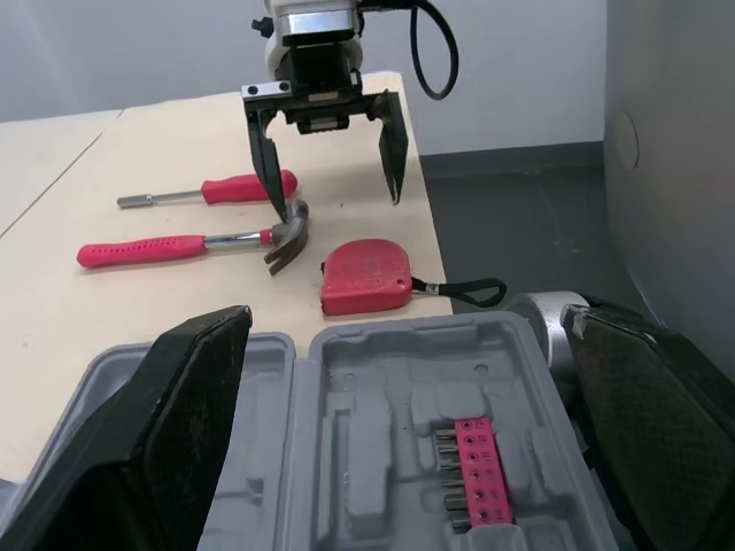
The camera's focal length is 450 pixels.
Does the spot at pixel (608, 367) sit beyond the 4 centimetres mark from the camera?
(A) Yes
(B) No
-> (A) Yes
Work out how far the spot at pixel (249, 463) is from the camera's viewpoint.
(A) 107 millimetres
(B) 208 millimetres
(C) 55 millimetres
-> (B) 208 millimetres
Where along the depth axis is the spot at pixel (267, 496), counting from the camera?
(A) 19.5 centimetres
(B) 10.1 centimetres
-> (A) 19.5 centimetres
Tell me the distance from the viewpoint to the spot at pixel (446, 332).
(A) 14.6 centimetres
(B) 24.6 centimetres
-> (B) 24.6 centimetres
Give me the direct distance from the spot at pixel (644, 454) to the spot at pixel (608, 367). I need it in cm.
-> 1.6 centimetres
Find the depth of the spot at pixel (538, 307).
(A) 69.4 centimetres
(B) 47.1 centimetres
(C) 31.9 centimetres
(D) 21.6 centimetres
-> (C) 31.9 centimetres
